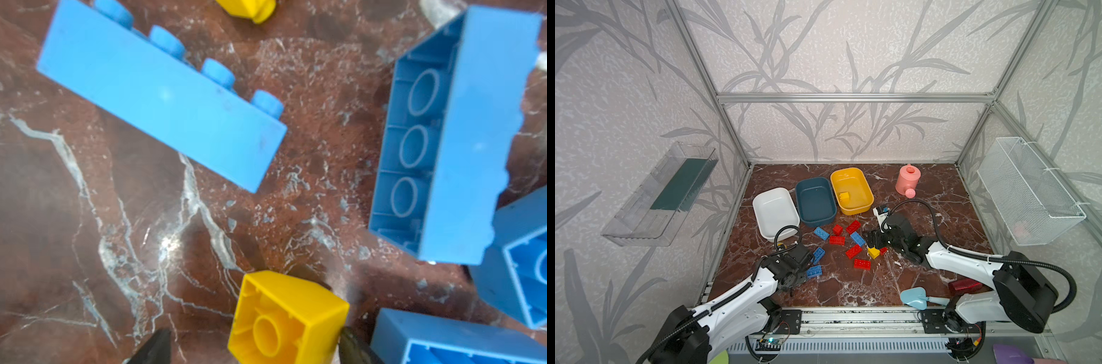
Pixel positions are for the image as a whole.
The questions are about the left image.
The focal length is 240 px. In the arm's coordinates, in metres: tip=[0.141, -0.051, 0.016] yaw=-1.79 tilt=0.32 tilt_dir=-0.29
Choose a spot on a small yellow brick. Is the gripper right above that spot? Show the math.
Small yellow brick: at (286, 336)
Going straight down, the gripper lands at: (251, 344)
Error right in the image ≈ 0.011 m
Error up in the image ≈ 0.010 m
Image right, in the arm's axes = (cos(yaw), sin(yaw)) = (cos(-1.79), sin(-1.79)) = (-0.217, -0.976)
Image up, in the arm's axes = (-sin(yaw), cos(yaw)) = (0.976, -0.217)
Move = error right × image right + error up × image up = 0.011 × (-0.217, -0.976) + 0.010 × (0.976, -0.217) = (0.007, -0.013) m
Target = tip + move = (0.141, -0.051) + (0.007, -0.013) = (0.148, -0.064) m
Distance to move = √(0.007² + (-0.013)²) = 0.015 m
Lined up (within 0.02 m)? 0.015 < 0.02, so yes
